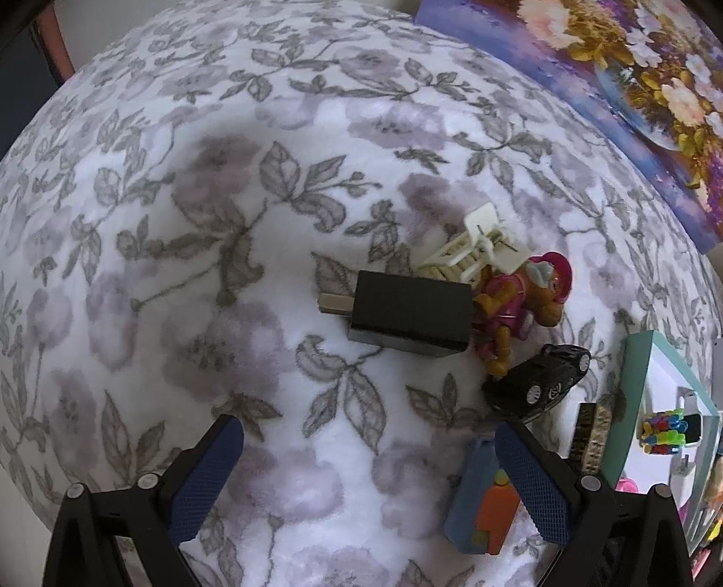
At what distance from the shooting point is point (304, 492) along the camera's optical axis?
0.128 meters

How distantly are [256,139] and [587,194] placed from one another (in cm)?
28.6

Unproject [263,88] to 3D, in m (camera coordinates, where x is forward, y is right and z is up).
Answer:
(0.204, -0.081, 0.175)

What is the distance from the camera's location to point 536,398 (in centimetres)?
12.8

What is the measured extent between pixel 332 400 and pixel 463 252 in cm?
9.7

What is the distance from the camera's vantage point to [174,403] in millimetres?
132

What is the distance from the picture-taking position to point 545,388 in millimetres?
129

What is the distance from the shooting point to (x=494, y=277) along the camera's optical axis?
0.152 m

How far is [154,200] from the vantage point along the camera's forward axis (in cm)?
16.3

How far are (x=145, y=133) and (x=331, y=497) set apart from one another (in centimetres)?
29.1

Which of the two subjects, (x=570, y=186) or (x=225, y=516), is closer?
(x=225, y=516)

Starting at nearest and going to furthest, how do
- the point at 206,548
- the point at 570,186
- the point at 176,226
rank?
1. the point at 206,548
2. the point at 176,226
3. the point at 570,186

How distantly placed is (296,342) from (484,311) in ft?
0.309

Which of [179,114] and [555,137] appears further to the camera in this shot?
[555,137]

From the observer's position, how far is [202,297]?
150mm

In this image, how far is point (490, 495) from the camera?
12.1cm

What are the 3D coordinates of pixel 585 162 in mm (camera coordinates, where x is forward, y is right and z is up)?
(234, 234, 149)

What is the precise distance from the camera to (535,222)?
0.195m

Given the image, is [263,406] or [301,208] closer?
[263,406]

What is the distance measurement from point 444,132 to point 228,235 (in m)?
0.174

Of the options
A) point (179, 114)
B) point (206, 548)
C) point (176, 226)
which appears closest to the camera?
point (206, 548)

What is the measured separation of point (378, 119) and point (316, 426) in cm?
20.8

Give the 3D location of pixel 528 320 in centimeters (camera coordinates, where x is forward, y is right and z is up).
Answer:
(14.4, 8.9, -1.2)
